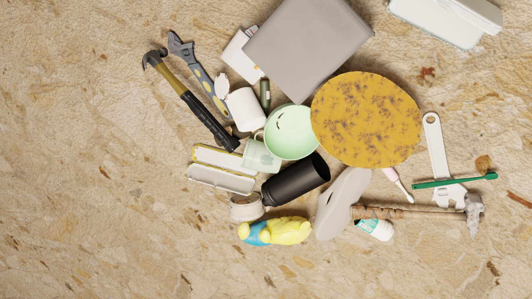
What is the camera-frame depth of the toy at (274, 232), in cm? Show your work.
Edge pixels: (237, 233), (312, 229)
True size across the view ≈ 21.3 cm
Size in the image = √((312 − 237)² + (233 − 229)²) = 75 px
Focal length ≈ 380 px
Distance = focal length × true size / size in the image = 380 × 21.3 / 75 = 107.9 cm
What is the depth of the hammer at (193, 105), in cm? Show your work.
Edge pixels: (147, 51), (240, 145)
True size across the view ≈ 33.7 cm
Size in the image = √((240 − 147)² + (145 − 51)²) = 132 px
Distance = focal length × true size / size in the image = 380 × 33.7 / 132 = 97.0 cm
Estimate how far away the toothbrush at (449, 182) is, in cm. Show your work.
Edge pixels: (411, 185), (497, 174)
True size across the view ≈ 21.1 cm
Size in the image = √((497 − 411)² + (185 − 174)²) = 87 px
Distance = focal length × true size / size in the image = 380 × 21.1 / 87 = 92.2 cm
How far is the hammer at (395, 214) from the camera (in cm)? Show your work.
Edge pixels: (351, 206), (478, 227)
True size across the view ≈ 32.7 cm
Size in the image = √((478 − 351)² + (227 − 206)²) = 129 px
Distance = focal length × true size / size in the image = 380 × 32.7 / 129 = 96.3 cm
